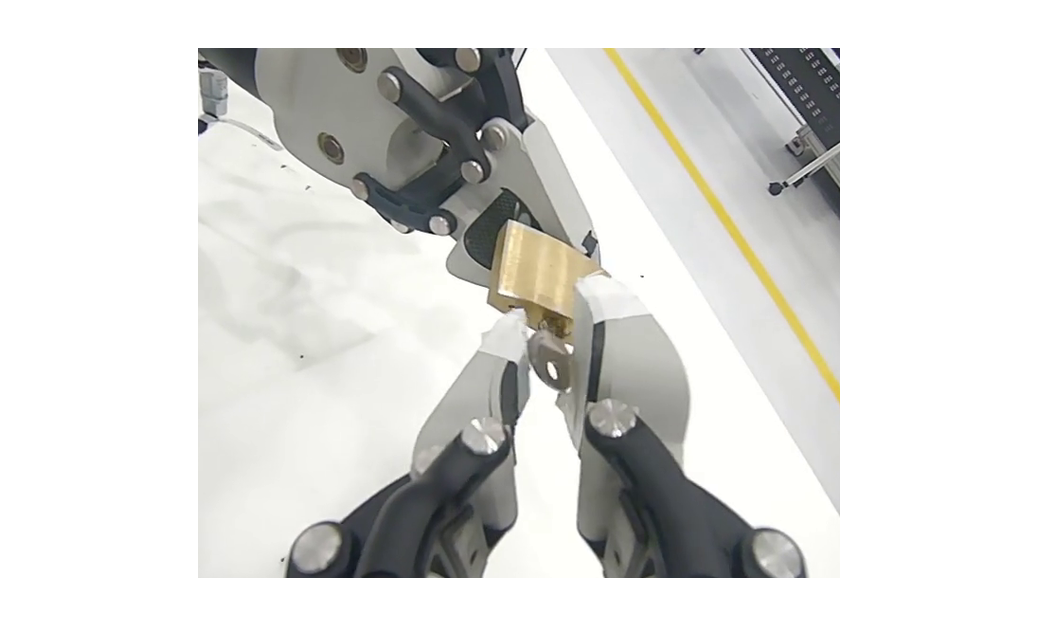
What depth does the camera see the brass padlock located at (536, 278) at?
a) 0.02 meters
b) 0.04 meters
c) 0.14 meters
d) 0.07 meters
c
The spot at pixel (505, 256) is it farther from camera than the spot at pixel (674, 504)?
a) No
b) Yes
b
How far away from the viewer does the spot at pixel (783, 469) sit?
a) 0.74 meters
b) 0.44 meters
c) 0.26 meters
b
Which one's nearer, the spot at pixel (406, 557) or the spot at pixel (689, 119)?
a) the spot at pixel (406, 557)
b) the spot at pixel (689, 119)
a
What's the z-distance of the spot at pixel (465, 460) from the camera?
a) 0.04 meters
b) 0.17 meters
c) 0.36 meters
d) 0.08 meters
d
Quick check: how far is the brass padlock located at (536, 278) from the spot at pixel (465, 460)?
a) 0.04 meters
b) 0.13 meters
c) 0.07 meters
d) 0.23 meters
c
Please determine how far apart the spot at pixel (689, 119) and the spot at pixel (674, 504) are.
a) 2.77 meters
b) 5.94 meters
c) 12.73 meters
a
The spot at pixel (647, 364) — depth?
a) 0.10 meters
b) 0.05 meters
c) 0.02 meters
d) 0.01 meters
a
